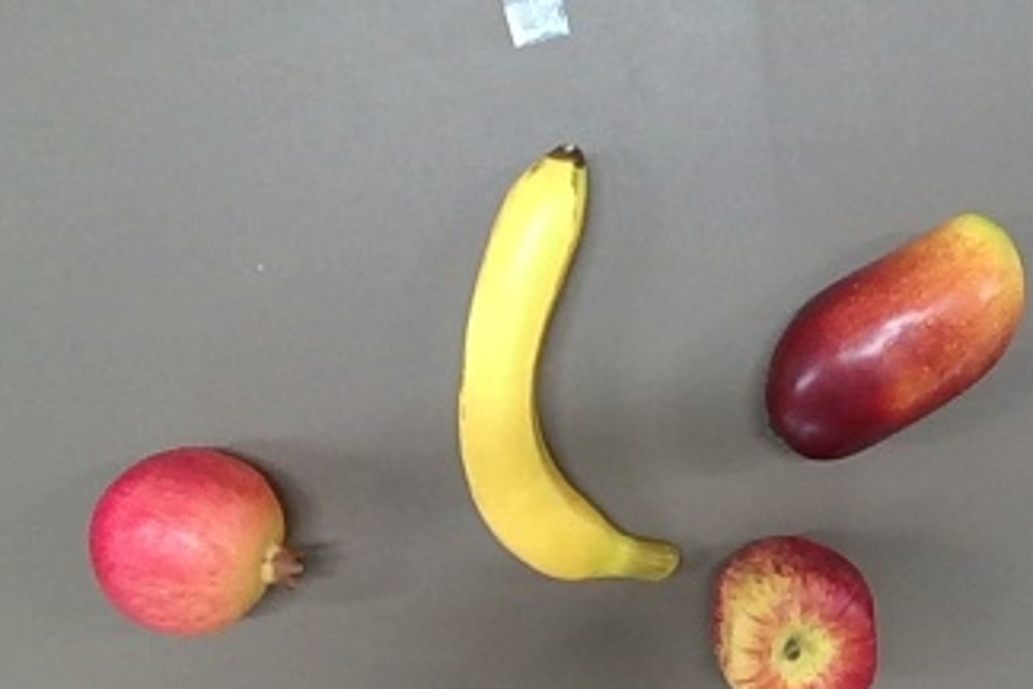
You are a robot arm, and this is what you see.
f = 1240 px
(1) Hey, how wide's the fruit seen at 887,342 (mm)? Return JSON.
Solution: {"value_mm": 62}
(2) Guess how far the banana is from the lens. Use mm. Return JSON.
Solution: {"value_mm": 521}
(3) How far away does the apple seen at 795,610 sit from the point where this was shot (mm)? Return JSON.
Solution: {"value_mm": 494}
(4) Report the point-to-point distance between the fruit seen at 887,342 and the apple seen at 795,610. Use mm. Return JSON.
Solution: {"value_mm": 113}
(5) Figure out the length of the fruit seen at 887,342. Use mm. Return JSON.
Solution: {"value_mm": 112}
